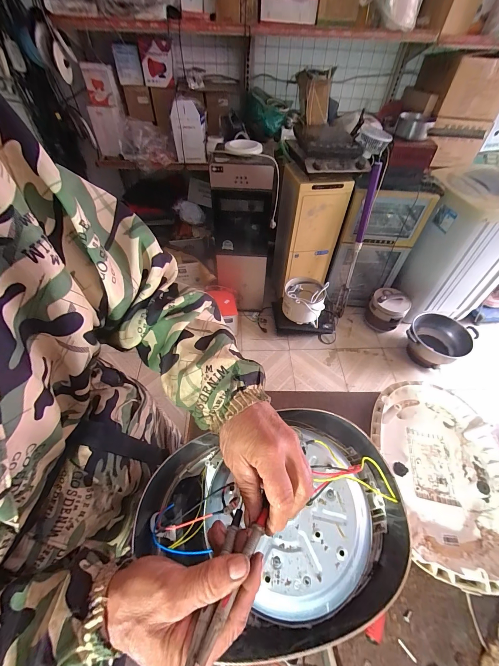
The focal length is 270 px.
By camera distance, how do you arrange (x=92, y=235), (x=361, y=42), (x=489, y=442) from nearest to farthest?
1. (x=92, y=235)
2. (x=489, y=442)
3. (x=361, y=42)

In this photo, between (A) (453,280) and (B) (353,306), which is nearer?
(A) (453,280)

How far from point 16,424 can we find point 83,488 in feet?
0.59

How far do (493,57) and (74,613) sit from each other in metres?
1.81

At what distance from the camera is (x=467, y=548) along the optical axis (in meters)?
0.46

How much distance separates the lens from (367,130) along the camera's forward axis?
3.464ft

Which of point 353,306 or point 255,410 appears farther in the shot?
point 353,306

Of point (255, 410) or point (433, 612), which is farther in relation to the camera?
point (433, 612)

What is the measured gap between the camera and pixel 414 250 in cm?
142.5

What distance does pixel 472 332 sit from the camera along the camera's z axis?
4.765 feet

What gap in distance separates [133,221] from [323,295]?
126.5 cm

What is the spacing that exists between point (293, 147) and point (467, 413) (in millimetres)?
1220

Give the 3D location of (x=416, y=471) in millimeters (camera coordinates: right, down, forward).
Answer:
(330, 273, 537)

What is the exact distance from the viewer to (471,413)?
1.883 ft

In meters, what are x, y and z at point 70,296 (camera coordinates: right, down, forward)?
(-0.161, -0.033, 0.245)

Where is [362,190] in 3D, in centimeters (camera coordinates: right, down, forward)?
(50.9, -63.9, 122.2)

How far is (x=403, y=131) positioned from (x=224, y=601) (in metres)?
1.52

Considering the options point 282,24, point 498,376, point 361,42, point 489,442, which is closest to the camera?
point 489,442

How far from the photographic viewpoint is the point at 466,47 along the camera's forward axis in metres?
0.97

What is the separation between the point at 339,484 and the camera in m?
0.36

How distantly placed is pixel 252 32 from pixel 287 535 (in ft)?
4.64

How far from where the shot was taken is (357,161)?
43.10 inches

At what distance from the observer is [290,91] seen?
123.7 cm
